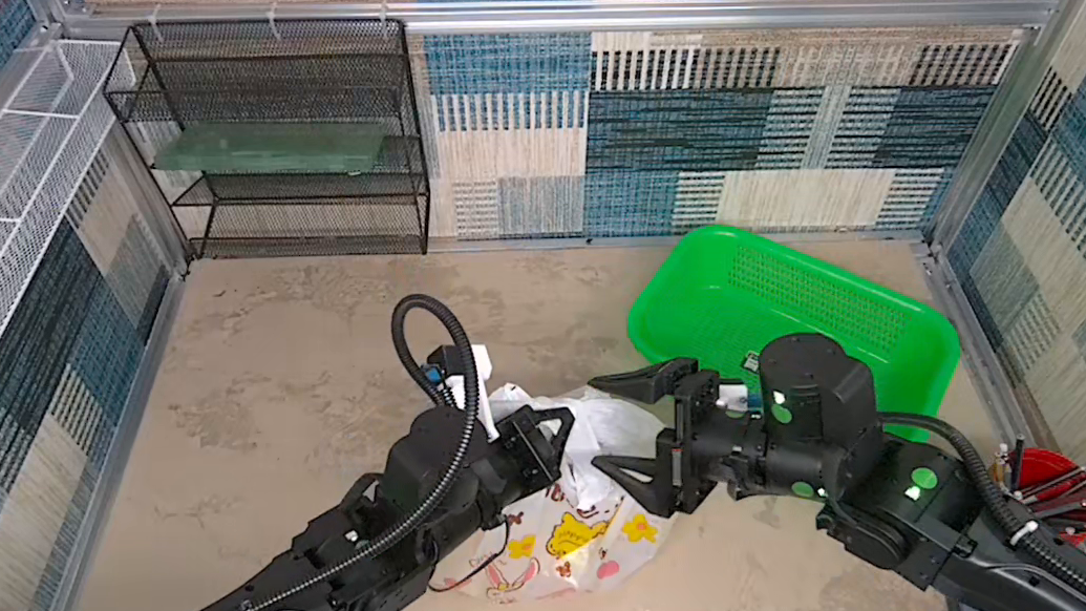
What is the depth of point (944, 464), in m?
0.522
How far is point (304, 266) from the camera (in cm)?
122.1
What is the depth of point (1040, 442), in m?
1.053
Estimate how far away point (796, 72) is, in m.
1.061
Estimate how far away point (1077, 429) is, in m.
0.976
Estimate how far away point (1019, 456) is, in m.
0.819
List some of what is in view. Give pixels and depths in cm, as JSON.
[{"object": "green board on shelf", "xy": [236, 147], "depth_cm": 100.1}, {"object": "black wire mesh shelf", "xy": [274, 135], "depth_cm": 109.1}]
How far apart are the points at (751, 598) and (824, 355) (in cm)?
45.9
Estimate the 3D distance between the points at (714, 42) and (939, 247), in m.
0.535
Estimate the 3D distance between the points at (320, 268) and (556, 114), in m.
0.422
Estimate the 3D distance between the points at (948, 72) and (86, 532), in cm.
126.1
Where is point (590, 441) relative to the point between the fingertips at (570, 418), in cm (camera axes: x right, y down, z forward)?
1.8, 2.0, -1.0
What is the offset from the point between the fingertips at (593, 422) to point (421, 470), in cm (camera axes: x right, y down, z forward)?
-12.8, 1.6, -13.7
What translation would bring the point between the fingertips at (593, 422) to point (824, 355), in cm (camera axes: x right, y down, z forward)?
14.2, -6.4, -15.0
